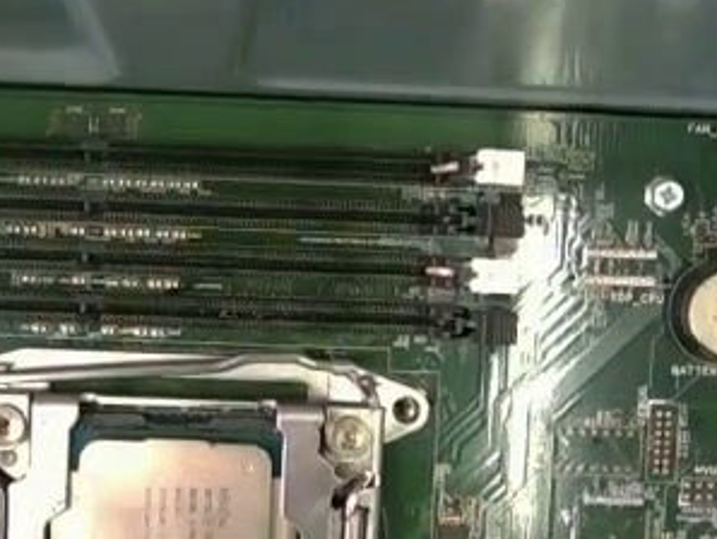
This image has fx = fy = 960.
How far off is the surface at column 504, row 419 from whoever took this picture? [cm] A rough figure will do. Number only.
21
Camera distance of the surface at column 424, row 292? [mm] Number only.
201
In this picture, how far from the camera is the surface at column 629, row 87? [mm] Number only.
180
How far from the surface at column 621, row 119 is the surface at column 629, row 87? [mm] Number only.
32
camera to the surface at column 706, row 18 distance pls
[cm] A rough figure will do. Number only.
13
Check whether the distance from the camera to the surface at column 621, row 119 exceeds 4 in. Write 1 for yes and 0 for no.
1
